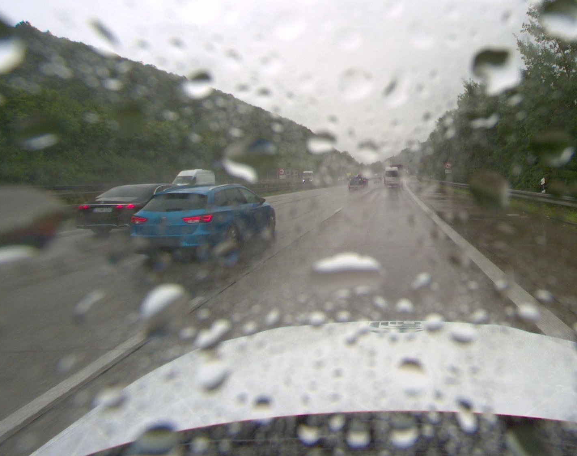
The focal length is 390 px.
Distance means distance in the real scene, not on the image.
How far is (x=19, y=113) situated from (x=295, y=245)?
4783 cm

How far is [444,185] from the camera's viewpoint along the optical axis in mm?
41135

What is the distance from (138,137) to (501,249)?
6149 centimetres

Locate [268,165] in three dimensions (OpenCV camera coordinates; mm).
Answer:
(-1985, -7107, 45853)

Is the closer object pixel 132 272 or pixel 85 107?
pixel 132 272

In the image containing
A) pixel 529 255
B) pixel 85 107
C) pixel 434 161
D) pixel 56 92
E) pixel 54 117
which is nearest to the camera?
pixel 529 255

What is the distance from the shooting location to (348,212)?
16.4 meters

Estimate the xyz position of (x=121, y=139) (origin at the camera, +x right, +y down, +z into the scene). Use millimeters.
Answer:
(-22620, -12728, 61798)

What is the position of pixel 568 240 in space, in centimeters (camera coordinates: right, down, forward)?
(612, 35, 758)

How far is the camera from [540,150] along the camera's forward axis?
69.7ft

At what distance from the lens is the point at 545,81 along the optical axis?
16.3m

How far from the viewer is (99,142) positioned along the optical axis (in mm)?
58870

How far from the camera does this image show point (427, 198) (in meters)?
42.0

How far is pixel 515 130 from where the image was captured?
25.4m

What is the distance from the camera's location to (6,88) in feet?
154

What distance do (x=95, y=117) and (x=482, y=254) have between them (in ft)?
194

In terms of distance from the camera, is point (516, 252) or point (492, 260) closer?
point (492, 260)

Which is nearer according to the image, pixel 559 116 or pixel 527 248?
pixel 527 248

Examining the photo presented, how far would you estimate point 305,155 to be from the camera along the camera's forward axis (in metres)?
45.7

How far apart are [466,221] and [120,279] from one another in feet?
132

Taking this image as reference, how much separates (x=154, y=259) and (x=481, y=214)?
4047 cm

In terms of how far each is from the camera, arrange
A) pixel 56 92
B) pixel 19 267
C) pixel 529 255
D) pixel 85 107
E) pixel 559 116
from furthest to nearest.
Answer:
1. pixel 85 107
2. pixel 56 92
3. pixel 559 116
4. pixel 19 267
5. pixel 529 255

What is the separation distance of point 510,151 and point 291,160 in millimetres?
25847
